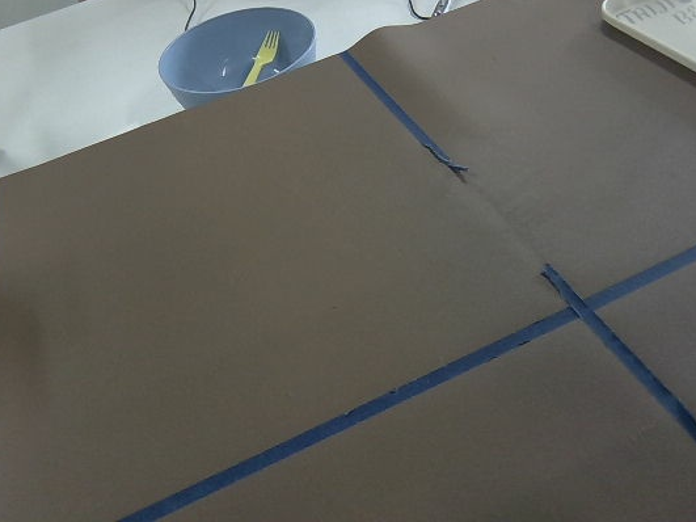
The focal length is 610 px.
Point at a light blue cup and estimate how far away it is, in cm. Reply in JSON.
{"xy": [205, 66], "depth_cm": 79.7}
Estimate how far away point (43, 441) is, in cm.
39.8
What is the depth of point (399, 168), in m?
0.524
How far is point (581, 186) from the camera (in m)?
0.470
